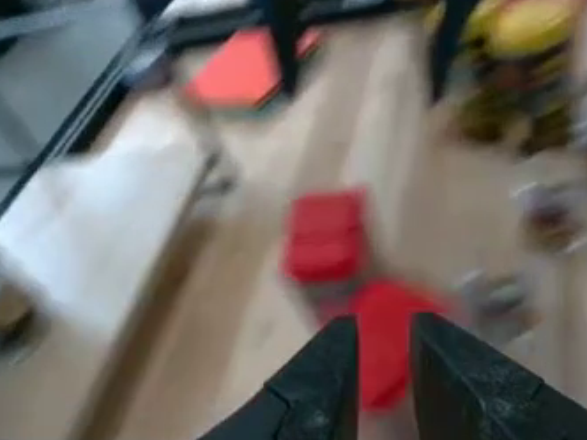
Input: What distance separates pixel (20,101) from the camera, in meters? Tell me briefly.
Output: Pixel (20,101) has a depth from the camera of 3.036 m.
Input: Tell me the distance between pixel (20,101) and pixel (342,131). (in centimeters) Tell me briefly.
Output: Measured in 3D, the distance from pixel (20,101) to pixel (342,131) is 294.4 cm.
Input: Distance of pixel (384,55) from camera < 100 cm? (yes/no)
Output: yes
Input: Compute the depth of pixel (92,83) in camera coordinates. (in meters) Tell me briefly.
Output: Measured from the camera, pixel (92,83) is 2.886 m away.
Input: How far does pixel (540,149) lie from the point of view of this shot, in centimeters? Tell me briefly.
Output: In this image, the depth of pixel (540,149) is roughly 40.7 cm.
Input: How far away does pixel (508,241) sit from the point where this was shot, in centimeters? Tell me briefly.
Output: Pixel (508,241) appears at a camera distance of 38.0 cm.
